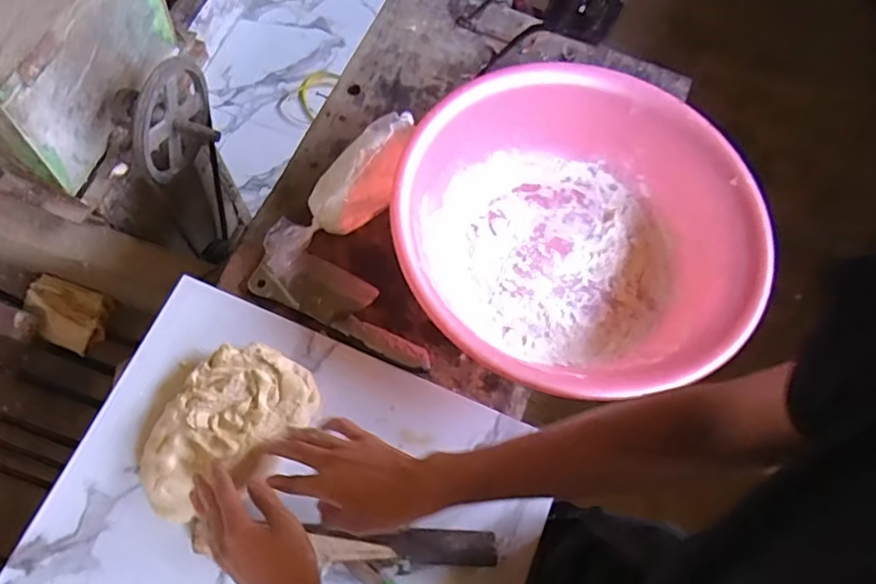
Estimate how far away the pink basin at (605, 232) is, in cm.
69.2
